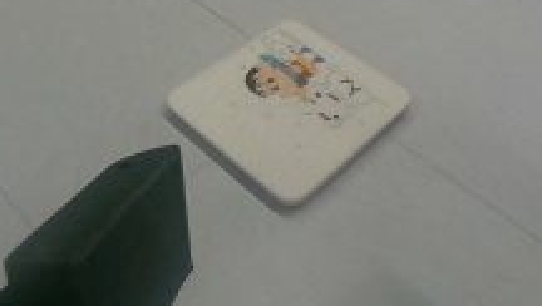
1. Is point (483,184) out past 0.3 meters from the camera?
no
